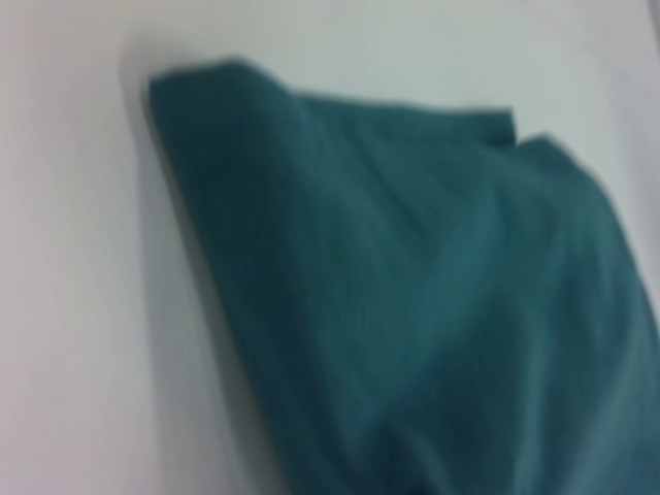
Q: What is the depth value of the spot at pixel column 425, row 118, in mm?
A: The camera is 338 millimeters from the spot at pixel column 425, row 118.
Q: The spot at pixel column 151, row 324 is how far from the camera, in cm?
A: About 20.0 centimeters from the camera.
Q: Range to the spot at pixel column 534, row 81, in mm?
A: Close to 470 millimeters.
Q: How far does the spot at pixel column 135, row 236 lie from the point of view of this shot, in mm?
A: The camera is 204 millimeters from the spot at pixel column 135, row 236.
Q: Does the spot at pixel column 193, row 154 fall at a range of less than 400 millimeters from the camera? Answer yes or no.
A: yes
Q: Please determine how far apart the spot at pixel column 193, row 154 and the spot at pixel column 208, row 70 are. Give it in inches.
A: The distance is about 1.4 inches.
